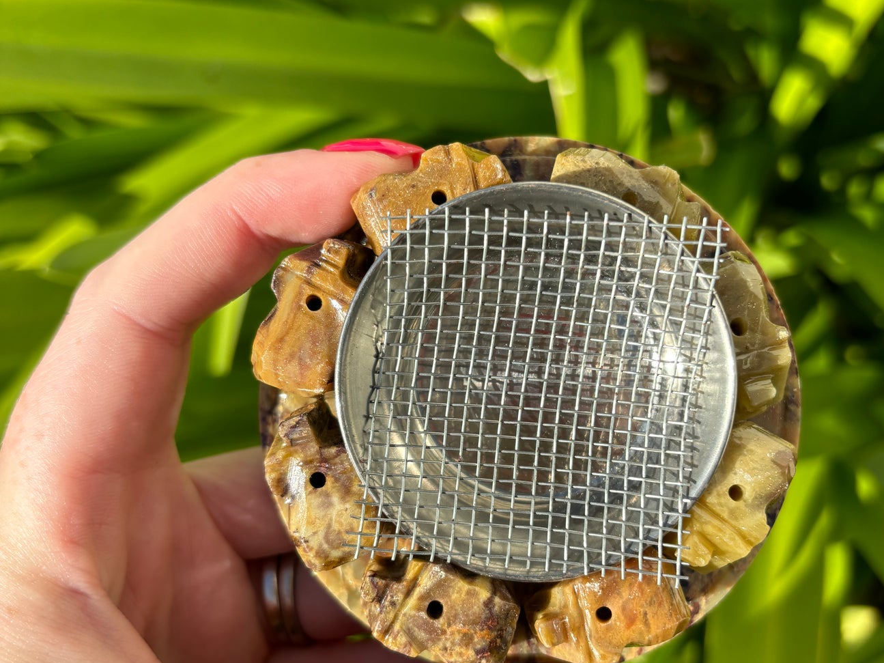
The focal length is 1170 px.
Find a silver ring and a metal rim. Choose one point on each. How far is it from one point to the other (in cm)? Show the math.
Silver ring: pixel (280, 601), depth: about 28.2 cm
Metal rim: pixel (363, 336), depth: about 19.4 cm
Gap in the image plane: about 6.7 cm
Depth gap = 28.2 - 19.4 = 8.8 cm
Distance = sqrt(gap in the image plane^2 + depth gap^2) = sqrt(6.7^2 + 8.8^2) = 11.1 cm
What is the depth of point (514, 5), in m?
0.28
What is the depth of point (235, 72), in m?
0.23
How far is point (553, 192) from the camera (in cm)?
19.1
